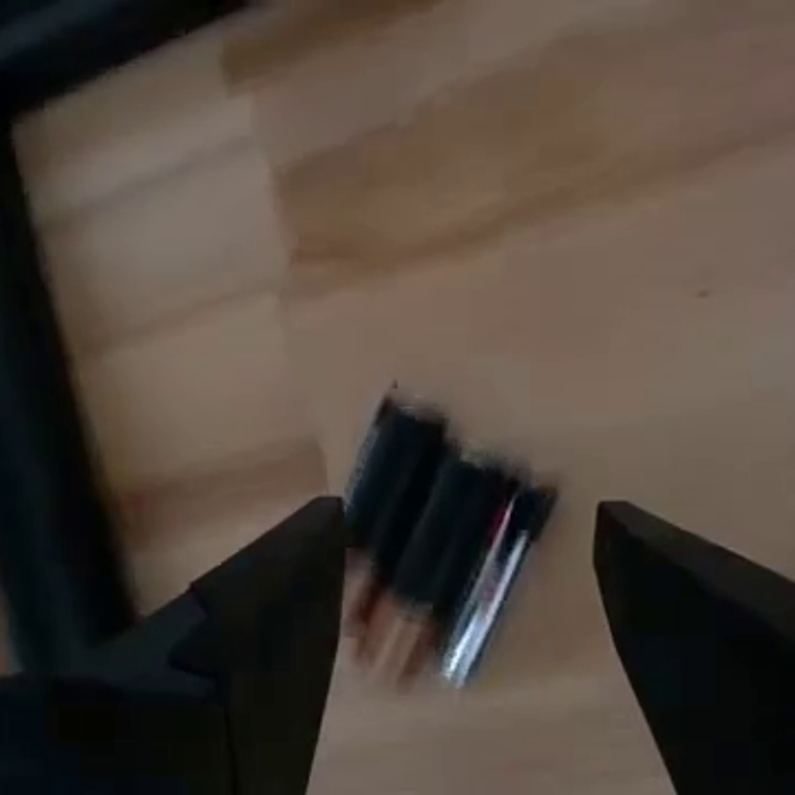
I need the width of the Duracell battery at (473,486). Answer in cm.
Probably around 1.4cm.

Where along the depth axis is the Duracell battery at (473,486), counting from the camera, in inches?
5.7in or so.

